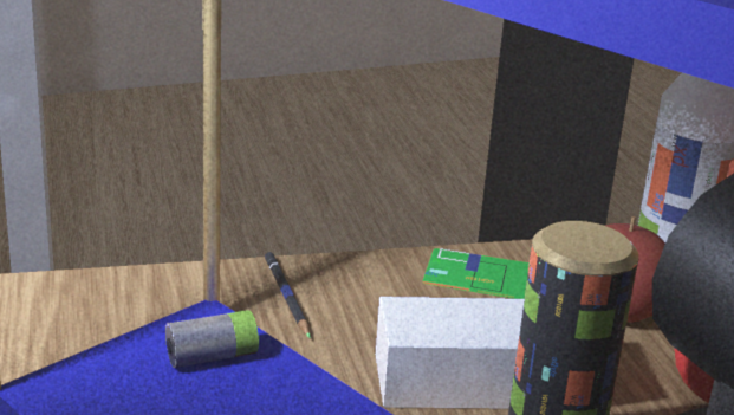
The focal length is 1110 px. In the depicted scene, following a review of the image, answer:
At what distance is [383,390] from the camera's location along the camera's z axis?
2.149ft

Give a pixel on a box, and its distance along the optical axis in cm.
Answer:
(447,351), 64.0 cm

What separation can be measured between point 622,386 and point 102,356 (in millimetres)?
315

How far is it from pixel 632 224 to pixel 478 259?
0.128 m

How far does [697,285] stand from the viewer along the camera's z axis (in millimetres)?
517

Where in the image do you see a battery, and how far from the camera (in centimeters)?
(212, 338), 64.0 centimeters

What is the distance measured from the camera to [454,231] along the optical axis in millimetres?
2714

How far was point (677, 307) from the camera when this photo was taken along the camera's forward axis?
530 mm

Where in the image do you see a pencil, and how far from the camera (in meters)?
[287, 292], 0.751 meters

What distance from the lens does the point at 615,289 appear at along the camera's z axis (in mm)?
553

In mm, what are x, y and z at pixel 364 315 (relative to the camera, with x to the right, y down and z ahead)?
(-2, 72, 745)

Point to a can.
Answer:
(570, 343)

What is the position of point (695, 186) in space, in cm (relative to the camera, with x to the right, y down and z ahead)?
(23.2, -1.5, 79.8)

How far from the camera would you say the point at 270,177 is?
292.2 centimetres

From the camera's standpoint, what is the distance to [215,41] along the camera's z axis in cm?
63.8

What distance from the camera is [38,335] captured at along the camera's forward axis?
69.8 centimetres
